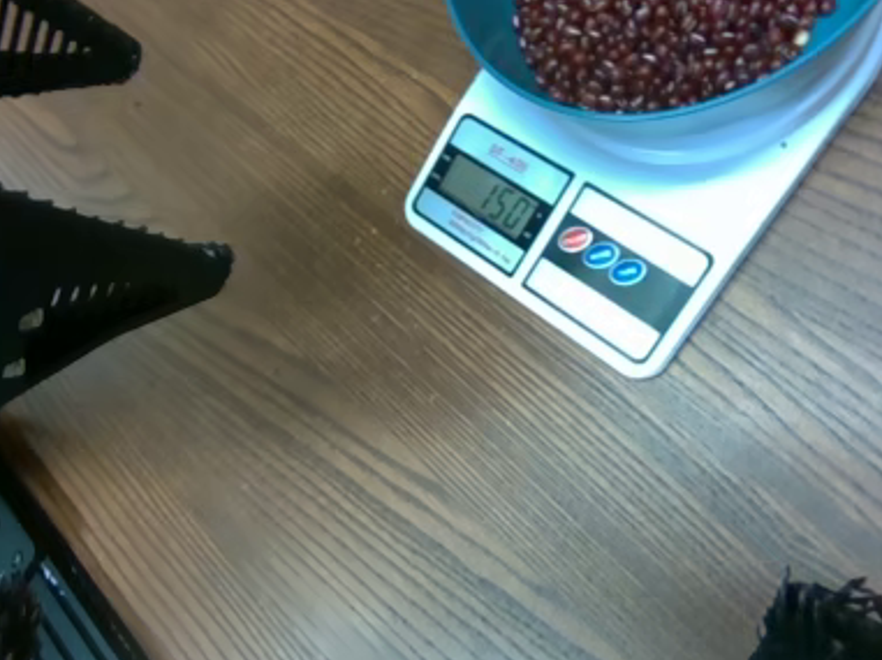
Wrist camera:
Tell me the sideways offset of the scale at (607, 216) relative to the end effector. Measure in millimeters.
right by 89
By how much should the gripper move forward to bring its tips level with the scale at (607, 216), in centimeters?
25.7
